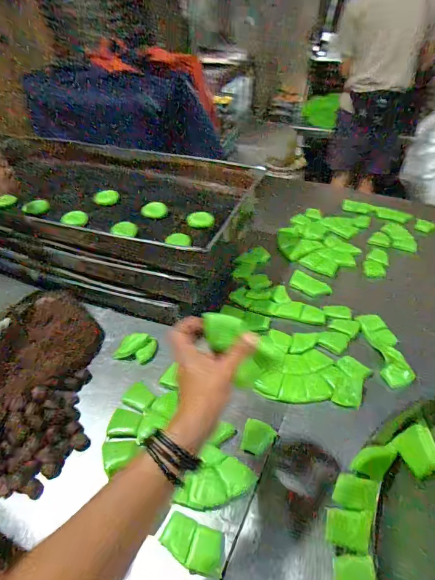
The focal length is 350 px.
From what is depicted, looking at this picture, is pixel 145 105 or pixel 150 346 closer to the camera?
pixel 150 346

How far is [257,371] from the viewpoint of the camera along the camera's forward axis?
64.5cm

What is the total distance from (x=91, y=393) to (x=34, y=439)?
111mm

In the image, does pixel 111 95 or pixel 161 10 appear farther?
pixel 161 10

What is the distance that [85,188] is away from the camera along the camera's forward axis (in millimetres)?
939

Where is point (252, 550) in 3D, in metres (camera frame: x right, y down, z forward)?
(0.046, 0.335, 0.454)

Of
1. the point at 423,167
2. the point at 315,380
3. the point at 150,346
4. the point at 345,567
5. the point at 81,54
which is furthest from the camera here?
the point at 423,167

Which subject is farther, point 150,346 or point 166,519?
point 150,346

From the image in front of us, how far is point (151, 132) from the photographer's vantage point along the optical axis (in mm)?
2224

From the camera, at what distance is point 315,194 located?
2371 millimetres

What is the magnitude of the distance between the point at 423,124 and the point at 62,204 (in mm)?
1983

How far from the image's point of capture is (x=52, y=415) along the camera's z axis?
583mm

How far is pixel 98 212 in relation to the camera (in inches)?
36.03

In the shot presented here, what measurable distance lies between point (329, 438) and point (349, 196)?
2020mm

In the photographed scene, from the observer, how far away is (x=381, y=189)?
7.273 ft

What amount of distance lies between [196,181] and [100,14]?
1.824 meters

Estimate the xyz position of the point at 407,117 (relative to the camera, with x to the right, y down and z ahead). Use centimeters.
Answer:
(102.7, -93.1, 191.0)

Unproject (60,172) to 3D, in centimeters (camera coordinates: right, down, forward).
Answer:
(-40.5, -30.2, 91.0)

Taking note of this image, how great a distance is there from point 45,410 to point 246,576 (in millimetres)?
386

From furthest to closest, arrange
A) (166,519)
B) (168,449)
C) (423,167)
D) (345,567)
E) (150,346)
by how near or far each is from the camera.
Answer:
(423,167) → (150,346) → (166,519) → (345,567) → (168,449)

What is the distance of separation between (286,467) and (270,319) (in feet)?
1.002

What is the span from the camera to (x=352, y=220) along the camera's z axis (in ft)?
3.470

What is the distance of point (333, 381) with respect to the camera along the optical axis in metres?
0.625
